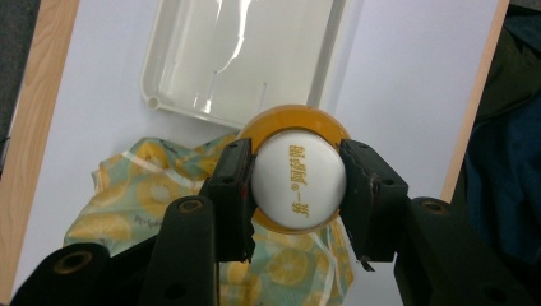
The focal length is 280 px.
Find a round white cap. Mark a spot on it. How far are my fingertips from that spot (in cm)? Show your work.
Where the fingertips would meet: pixel (294, 171), depth ≈ 11.4 cm
Round white cap: pixel (299, 170), depth ≈ 9.2 cm
Forward = object depth - fingertip depth = 9.2 - 11.4 = -2.2 cm
Right of the fingertips ≈ 0.0 cm
Down from the fingertips ≈ -0.2 cm
Straight-line distance = sqrt(forward^2 + right^2 + down^2) = sqrt((-2.2)^2 + 0.0^2 + (-0.2)^2) = 2.2 cm
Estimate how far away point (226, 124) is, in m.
0.311
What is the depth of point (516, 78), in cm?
35.7
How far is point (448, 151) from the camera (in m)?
0.316
